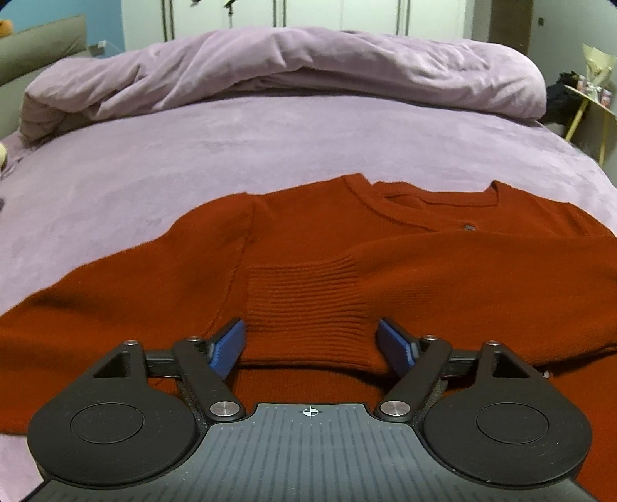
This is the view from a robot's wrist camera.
From the camera, how far is the bed @ (193, 155)? I need it in mm. Just the number.
Answer: 347
From the camera, how far is the surface at (302, 290)? I need it in mm. Just the number.
Answer: 174
From the camera, how far is the red sweater @ (309, 247)? I need it in mm. Just the number.
Answer: 202
